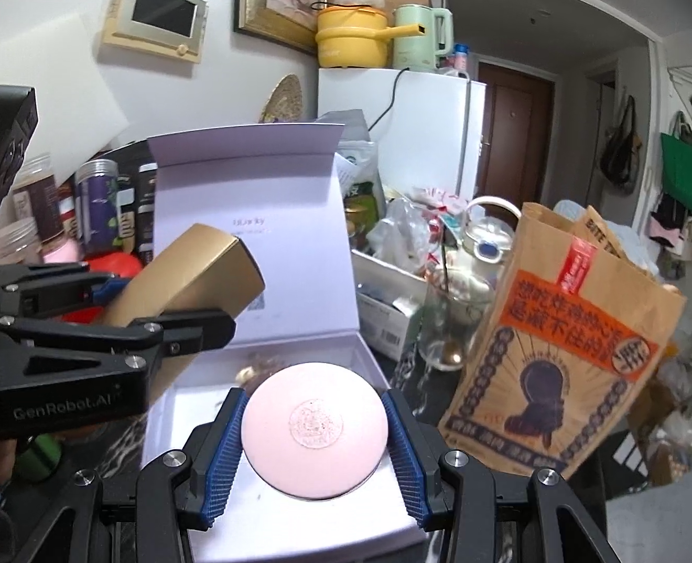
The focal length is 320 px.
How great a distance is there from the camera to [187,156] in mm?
328

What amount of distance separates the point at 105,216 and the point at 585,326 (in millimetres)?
462

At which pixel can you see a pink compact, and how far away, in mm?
(315, 424), 97 mm

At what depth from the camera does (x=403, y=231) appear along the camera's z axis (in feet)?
1.504

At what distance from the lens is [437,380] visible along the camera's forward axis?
1.241 ft

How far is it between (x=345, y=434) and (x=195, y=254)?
0.108m

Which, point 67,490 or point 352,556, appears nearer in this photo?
point 67,490

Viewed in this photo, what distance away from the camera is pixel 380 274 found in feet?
1.339

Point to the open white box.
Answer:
[302,519]

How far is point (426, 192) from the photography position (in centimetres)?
80.3

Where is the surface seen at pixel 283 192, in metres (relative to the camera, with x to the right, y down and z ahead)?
(-0.071, -0.105, 0.363)

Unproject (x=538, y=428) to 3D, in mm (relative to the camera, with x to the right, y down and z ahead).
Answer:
(171, 122, 224)

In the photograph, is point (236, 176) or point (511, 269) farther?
point (236, 176)

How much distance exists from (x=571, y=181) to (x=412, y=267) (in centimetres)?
316.6

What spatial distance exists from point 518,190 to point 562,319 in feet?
12.515

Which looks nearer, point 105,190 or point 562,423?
point 562,423

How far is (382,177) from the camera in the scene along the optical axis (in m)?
0.956

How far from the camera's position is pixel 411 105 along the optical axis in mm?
837

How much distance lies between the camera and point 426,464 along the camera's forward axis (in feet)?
0.235
